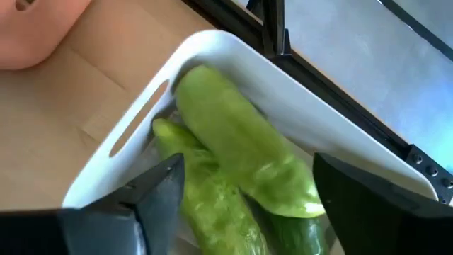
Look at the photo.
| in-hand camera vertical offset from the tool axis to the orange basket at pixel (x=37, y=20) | 6.8 centimeters up |
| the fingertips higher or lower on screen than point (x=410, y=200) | higher |
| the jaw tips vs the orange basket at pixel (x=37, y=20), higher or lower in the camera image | lower |
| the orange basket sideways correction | 13.6 centimeters left |
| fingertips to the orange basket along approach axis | 7.0 centimeters |
